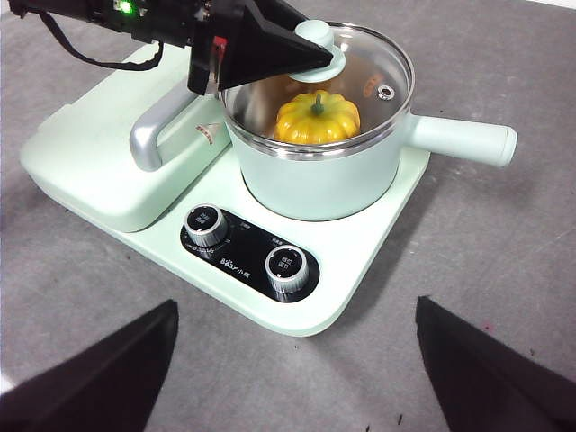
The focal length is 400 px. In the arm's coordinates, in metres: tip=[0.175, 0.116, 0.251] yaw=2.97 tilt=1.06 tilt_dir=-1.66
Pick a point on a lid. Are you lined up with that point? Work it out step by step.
Lid: pixel (369, 67)
Going straight down, the gripper lands: below the image
Gap right in the image ~ 0.050 m
Gap up in the image ~ 0.259 m
Image right, in the arm's axes = (cos(yaw), sin(yaw)) = (cos(2.97), sin(2.97)) = (-0.985, 0.171)
Image up, in the arm's axes = (-sin(yaw), cos(yaw)) = (-0.171, -0.985)
Move = gap right * image right + gap up * image up = 0.050 * (-0.985, 0.171) + 0.259 * (-0.171, -0.985) = (-0.094, -0.247) m
New position = tip + move = (0.175, 0.116) + (-0.094, -0.247) = (0.081, -0.131) m
Length of the move = sqrt((-0.094)**2 + (-0.247)**2) = 0.264 m
Lined up (within 0.02 m)? 0.264 >= 0.02, so no
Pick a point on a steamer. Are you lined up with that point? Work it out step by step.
Steamer: pixel (324, 184)
Going straight down, the gripper lands: below the image
Gap right in the image ~ 0.006 m
Gap up in the image ~ 0.163 m
Image right, in the arm's axes = (cos(yaw), sin(yaw)) = (cos(2.97), sin(2.97)) = (-0.985, 0.171)
Image up, in the arm's axes = (-sin(yaw), cos(yaw)) = (-0.171, -0.985)
Move = gap right * image right + gap up * image up = 0.006 * (-0.985, 0.171) + 0.163 * (-0.171, -0.985) = (-0.034, -0.160) m
New position = tip + move = (0.175, 0.116) + (-0.034, -0.160) = (0.141, -0.044) m
Length of the move = sqrt((-0.034)**2 + (-0.160)**2) = 0.164 m
Lined up (within 0.02 m)? 0.164 >= 0.02, so no
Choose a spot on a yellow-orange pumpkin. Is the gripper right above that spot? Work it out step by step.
Yellow-orange pumpkin: pixel (317, 120)
Going straight down, the gripper lands: below the image
Gap right in the image ~ 0.003 m
Gap up in the image ~ 0.236 m
Image right, in the arm's axes = (cos(yaw), sin(yaw)) = (cos(2.97), sin(2.97)) = (-0.985, 0.171)
Image up, in the arm's axes = (-sin(yaw), cos(yaw)) = (-0.171, -0.985)
Move = gap right * image right + gap up * image up = 0.003 * (-0.985, 0.171) + 0.236 * (-0.171, -0.985) = (-0.043, -0.232) m
New position = tip + move = (0.175, 0.116) + (-0.043, -0.232) = (0.132, -0.116) m
Length of the move = sqrt((-0.043)**2 + (-0.232)**2) = 0.236 m
Lined up (within 0.02 m)? 0.236 >= 0.02, so no
